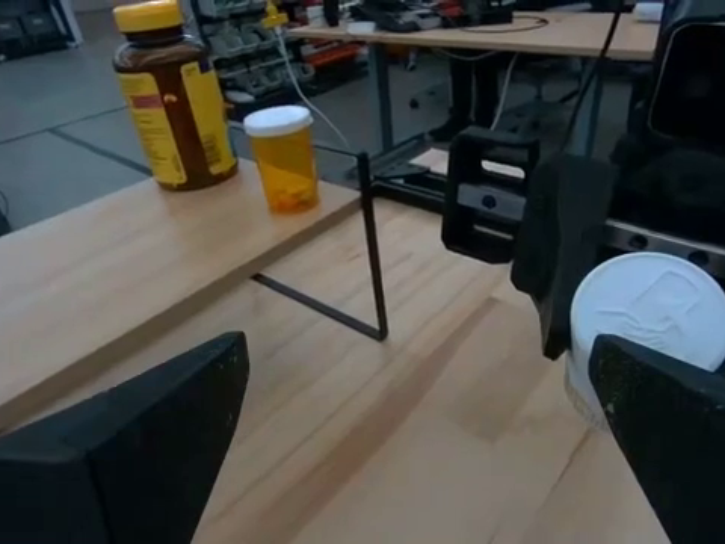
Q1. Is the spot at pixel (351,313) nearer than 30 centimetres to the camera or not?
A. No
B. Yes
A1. A

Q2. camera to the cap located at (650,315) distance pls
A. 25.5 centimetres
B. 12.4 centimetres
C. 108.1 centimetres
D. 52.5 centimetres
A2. B

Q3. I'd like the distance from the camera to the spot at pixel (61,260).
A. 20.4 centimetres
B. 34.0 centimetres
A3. B

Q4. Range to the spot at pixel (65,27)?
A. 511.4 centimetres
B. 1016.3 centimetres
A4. A

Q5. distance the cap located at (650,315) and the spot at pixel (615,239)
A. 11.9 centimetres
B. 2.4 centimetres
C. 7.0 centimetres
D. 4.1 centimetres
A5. C

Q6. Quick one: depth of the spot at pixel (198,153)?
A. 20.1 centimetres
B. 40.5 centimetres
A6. B

